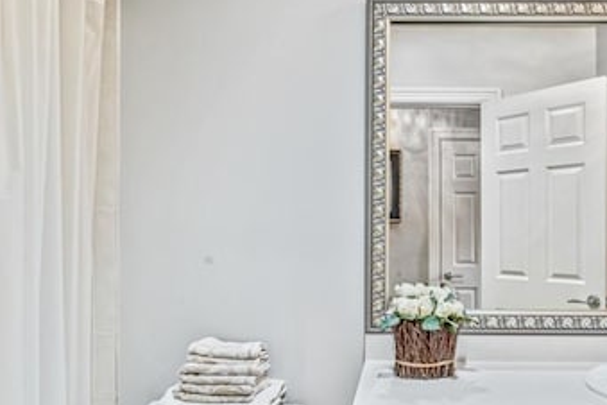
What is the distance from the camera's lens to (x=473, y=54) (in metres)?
1.80

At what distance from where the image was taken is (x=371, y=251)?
5.98ft

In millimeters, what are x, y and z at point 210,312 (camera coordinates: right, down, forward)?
(-277, 340, 1919)

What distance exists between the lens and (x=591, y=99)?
1718 mm

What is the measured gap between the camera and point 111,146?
1.97 metres

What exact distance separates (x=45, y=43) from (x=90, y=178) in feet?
1.30

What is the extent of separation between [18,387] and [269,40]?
1148mm

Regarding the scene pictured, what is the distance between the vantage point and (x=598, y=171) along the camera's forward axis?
1703 mm

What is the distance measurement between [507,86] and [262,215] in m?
0.84

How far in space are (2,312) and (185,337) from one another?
0.62 metres

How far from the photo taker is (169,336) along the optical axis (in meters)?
1.94

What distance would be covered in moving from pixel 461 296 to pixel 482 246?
17 centimetres

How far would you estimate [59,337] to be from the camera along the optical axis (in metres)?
1.59

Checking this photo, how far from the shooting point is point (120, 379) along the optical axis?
1965mm

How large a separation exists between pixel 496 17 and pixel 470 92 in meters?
0.24

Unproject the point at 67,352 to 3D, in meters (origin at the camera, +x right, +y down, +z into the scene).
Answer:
(-0.60, 0.39, 1.67)

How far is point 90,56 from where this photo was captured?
1.84 meters

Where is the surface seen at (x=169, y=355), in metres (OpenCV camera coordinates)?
(-0.40, 0.47, 1.94)
